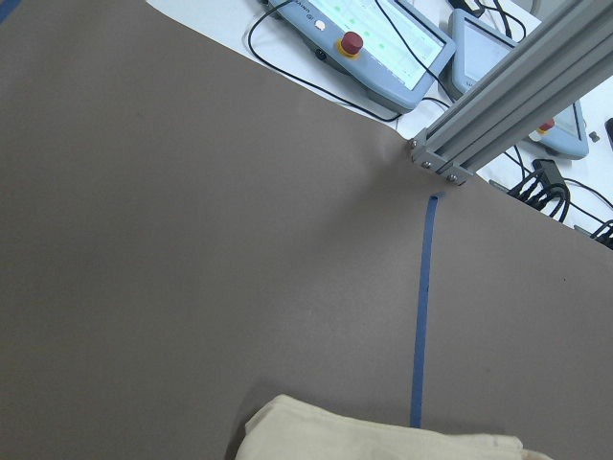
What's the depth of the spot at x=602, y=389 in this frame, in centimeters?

45.1 cm from the camera.

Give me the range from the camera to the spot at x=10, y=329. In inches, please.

I'd estimate 10.1 in.

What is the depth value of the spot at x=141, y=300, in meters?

Around 0.295 m.

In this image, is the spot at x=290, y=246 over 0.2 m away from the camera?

yes

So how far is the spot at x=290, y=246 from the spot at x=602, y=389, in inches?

approx 14.1 in

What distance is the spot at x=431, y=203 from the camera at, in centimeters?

About 45.6 cm.

